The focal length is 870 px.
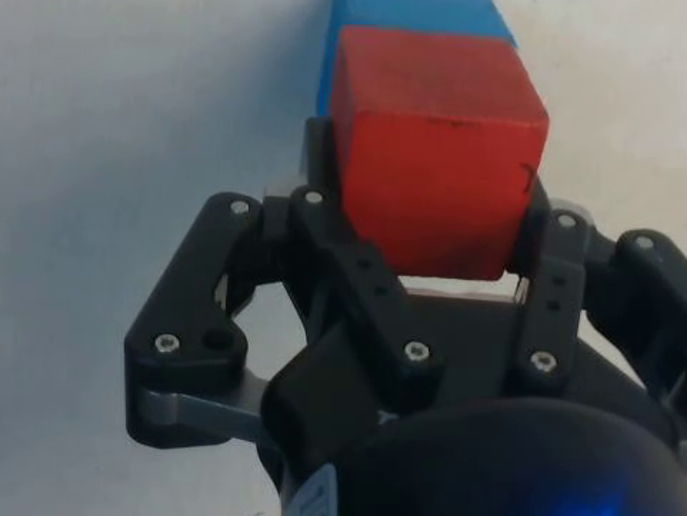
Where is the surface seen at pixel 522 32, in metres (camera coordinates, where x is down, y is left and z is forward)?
(-0.078, -0.061, 0.307)

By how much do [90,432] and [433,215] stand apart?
26.9 centimetres

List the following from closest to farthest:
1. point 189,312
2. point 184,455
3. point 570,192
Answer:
1. point 189,312
2. point 570,192
3. point 184,455

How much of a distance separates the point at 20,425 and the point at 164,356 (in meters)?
0.288

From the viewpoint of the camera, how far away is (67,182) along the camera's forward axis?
329 mm

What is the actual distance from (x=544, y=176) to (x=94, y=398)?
8.67 inches

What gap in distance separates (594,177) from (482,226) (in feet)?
0.529

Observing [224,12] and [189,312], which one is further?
[224,12]

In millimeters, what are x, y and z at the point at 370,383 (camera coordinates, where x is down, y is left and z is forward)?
(20, -4, 141)

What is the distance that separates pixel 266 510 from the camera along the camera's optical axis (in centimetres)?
44.5

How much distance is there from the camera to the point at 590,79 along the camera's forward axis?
0.319 meters

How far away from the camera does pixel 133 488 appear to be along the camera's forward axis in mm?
429

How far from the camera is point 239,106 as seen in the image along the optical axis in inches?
12.44

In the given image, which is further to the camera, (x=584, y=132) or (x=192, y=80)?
(x=584, y=132)

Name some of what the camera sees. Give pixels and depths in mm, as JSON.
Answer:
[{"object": "blue cube", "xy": [416, 7], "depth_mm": 269}, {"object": "red cube", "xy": [437, 147], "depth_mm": 184}]

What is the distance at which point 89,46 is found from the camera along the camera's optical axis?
0.300 metres

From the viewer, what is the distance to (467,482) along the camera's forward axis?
110mm

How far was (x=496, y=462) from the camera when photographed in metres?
0.112
